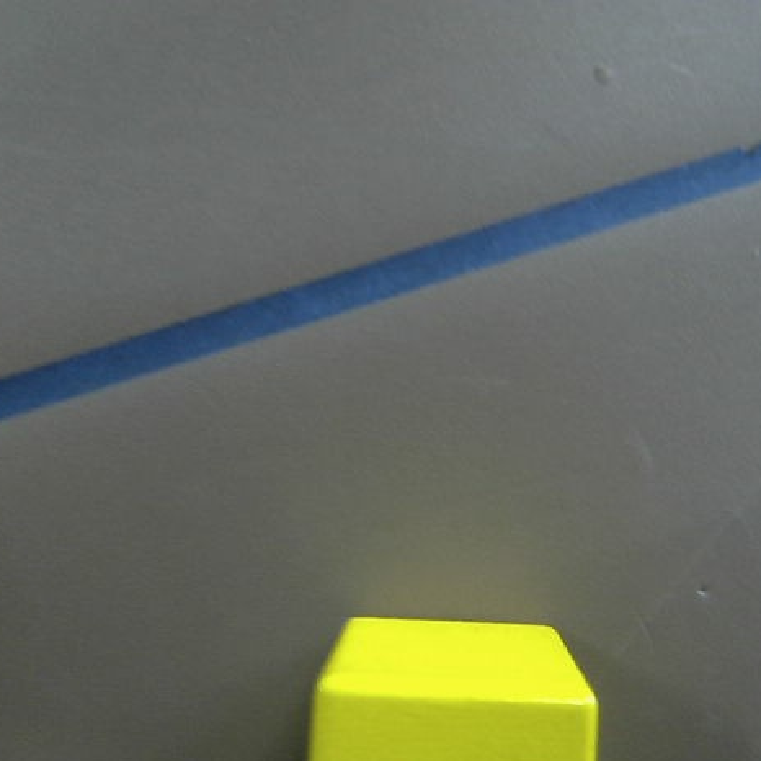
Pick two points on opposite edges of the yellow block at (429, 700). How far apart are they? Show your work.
Actual size ~ 4.9 cm
Opposite edges: (315, 700), (595, 700)
Size in the image = 595 - 315 = 280 px
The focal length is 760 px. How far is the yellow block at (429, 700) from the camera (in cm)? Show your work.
Distance = focal length * actual size / size in the image = 760 * 4.9 / 280 = 13.3 cm
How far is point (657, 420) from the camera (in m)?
0.18
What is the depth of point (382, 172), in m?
0.19
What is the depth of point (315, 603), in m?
0.18
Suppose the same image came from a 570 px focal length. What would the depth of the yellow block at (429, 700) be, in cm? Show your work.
Distance = focal length * actual size / size in the image = 570 * 4.9 / 280 = 10.0 cm
